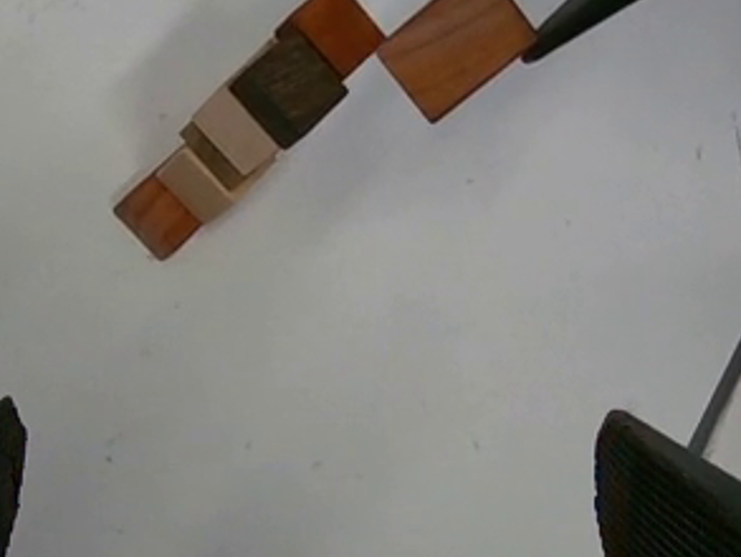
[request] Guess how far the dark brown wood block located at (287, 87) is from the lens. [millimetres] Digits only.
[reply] 340
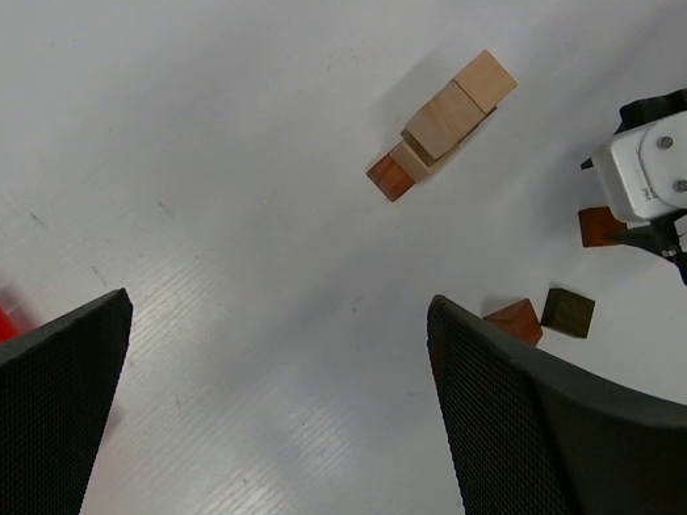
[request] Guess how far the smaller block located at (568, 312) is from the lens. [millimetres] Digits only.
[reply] 375
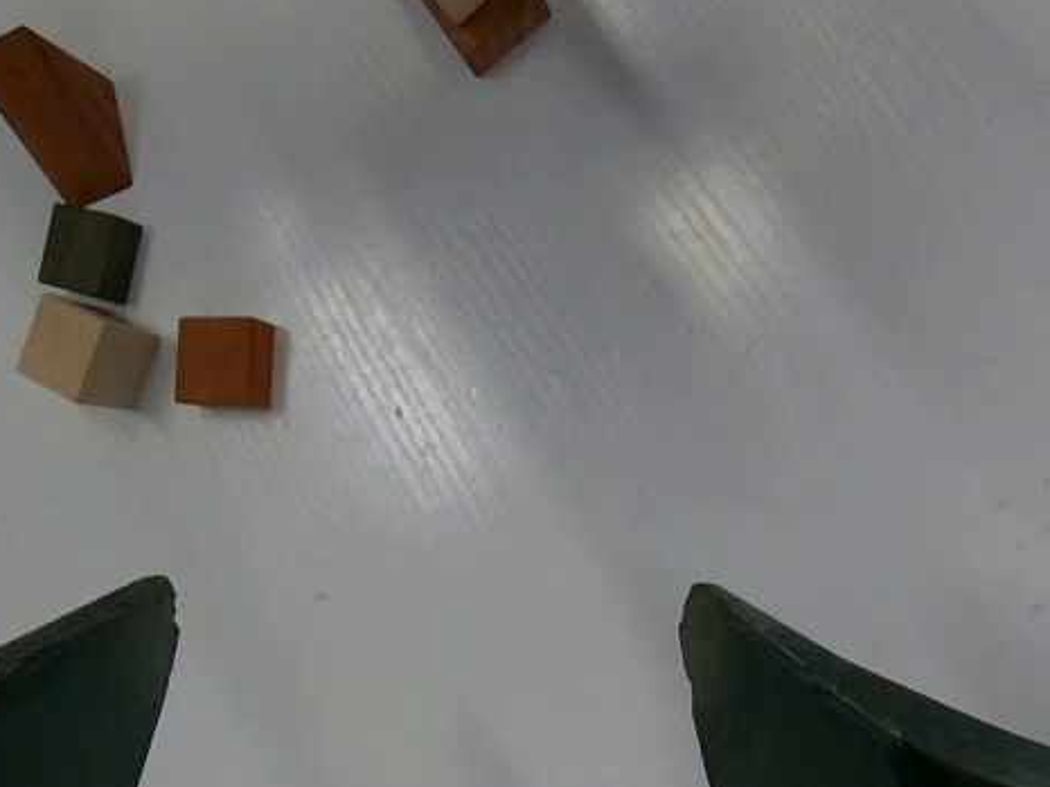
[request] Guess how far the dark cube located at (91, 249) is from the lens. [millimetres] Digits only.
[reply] 315
